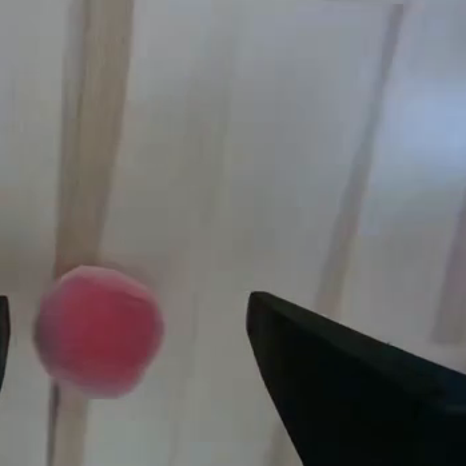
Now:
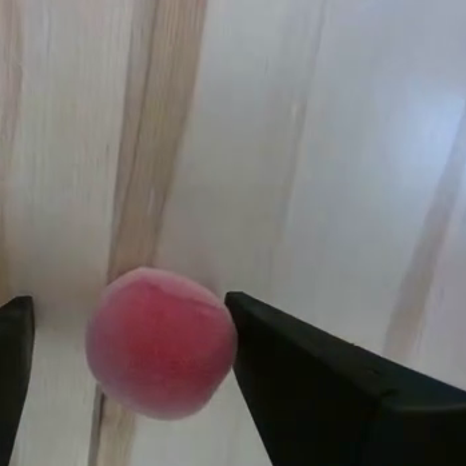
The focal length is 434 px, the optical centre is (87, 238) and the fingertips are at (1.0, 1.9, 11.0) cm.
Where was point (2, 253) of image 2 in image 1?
out of view
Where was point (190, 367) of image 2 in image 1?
[124, 352]
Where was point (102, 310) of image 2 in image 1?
[49, 305]
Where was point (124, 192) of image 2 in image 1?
[67, 197]
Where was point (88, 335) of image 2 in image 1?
[37, 327]
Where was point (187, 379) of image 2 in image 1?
[123, 363]
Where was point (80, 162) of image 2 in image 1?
[25, 171]
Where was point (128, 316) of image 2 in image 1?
[72, 309]
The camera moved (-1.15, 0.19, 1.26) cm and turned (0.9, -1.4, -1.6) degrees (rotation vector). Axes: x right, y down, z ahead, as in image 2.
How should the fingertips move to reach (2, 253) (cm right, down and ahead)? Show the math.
Same point in image 1: out of view, so can't triangulate
Depth by eye: about 10.7 cm
Right of the camera = (x - centre x) * depth / focal length = (2 - 87) * 10.7 / 434 = -2.1 cm
Down from the camera = (y - centre y) * depth / focal length = (253 - 238) * 10.7 / 434 = 0.4 cm
Offset = (right, down, depth) - fingertips = (-2.1, 0.4, 10.7) - (1.0, 1.9, 11.0) = (-3.1, -1.5, -0.3) cm
If I closed now, would that point be between the fingertips? maybe
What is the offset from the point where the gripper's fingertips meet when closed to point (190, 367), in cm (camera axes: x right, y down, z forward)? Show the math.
Same point in image 1: (124, 352)
Lens distortion: small
Corrected for the turn = (124, 352) rotated by (-0.9, 1.4, 1.6) degrees = (132, 361)
Disparity in x = 132 - 190 = -58 px
Pixels from centre = 132 - 87 = 45 px
Depth = (focal length * move right - pixels from centre * move ahead) / disparity = (434 * (-1.15) - 45 * 1.26) / (-58) = (-499.1 - 56.7) / (-58) = -555.8 / (-58) = 9.6 cm
Right of the camera = (x - centre x) * depth / focal length = (190 - 87) * 9.6 / 434 = 2.3 cm
Down from the camera = (y - centre y) * depth / focal length = (367 - 238) * 9.6 / 434 = 2.9 cm
Offset = (right, down, depth) - fingertips = (2.3, 2.9, 9.6) - (1.0, 1.9, 11.0) = (1.3, 1.0, -1.4) cm
If I closed now, would that point be between the fingertips? yes
